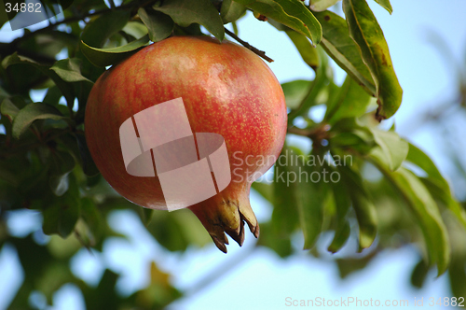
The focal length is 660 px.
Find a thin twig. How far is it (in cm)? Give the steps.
Position in the image: (249, 46)
Edge pixels: (225, 30), (272, 62)
Size in pixels = √((272 - 225)² + (62 - 30)²) = 57 px
Real size ≈ 2.6 cm
Depth = focal length × real size / size in pixels = 660 × 2.6 / 57 = 30.1 cm
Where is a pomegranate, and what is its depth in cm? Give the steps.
Position in the image: (208, 107)
Edge pixels: (103, 74), (273, 162)
Size in pixels = √((273 - 103)² + (162 - 74)²) = 191 px
Real size ≈ 7.6 cm
Depth = focal length × real size / size in pixels = 660 × 7.6 / 191 = 26.3 cm
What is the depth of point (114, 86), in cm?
26.6
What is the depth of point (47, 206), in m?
0.356
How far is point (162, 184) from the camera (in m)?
0.268
